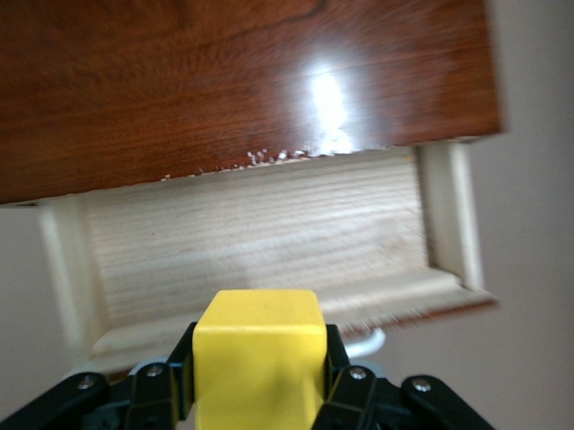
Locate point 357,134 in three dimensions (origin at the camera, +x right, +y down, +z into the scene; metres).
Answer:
(0.045, -0.054, 0.229)

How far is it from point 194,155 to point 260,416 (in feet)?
0.504

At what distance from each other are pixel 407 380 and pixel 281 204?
21.6 cm

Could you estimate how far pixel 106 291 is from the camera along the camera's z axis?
11.96 inches

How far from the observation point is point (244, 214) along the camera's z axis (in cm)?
31.0

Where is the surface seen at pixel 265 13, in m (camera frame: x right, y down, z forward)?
(-0.015, -0.129, 0.218)

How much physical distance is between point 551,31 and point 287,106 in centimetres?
36.6

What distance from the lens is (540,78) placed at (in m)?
0.391

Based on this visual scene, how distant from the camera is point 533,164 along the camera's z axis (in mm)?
398

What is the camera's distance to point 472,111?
0.772 ft

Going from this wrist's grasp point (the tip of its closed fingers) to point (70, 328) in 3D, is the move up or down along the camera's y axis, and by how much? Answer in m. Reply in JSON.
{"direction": "down", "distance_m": 0.024}

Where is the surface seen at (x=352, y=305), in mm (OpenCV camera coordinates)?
(51, 73, 283)

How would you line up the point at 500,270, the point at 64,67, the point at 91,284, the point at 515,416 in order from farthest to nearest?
the point at 515,416 → the point at 500,270 → the point at 91,284 → the point at 64,67

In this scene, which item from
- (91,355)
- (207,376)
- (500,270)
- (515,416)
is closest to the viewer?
(207,376)

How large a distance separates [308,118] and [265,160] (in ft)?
0.129

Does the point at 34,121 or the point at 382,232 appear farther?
the point at 382,232

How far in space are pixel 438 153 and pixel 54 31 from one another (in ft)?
0.956

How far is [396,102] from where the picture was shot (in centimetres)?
23.1

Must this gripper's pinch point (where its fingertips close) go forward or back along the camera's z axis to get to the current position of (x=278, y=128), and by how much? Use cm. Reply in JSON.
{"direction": "forward", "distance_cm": 6.1}

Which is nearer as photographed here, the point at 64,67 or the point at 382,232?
the point at 64,67

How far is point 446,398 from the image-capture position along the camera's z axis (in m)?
0.100

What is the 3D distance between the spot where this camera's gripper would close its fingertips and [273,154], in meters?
0.117

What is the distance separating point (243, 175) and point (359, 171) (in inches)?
4.12

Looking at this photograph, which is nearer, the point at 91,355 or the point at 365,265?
the point at 91,355

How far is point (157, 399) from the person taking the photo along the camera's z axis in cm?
9.9

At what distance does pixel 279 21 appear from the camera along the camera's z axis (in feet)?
0.721

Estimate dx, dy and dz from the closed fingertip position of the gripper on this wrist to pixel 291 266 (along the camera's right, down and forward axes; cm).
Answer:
(1.2, -1.4, 15.3)
